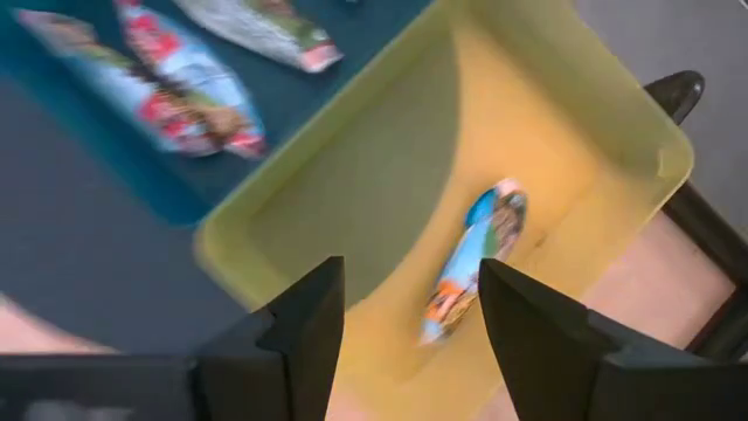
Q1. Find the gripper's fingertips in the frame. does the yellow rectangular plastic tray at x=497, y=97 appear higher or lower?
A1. The yellow rectangular plastic tray at x=497, y=97 is higher in the frame.

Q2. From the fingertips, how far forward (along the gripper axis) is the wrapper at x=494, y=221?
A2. Close to 159 mm.

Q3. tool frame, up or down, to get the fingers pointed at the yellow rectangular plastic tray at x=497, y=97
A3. Shift up.

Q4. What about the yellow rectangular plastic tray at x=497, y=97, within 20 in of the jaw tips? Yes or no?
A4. yes

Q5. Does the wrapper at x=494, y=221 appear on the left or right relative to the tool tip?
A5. Confirmed: right.

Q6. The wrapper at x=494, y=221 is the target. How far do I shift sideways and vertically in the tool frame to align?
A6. The gripper should go 78 mm to the right and 50 mm down.

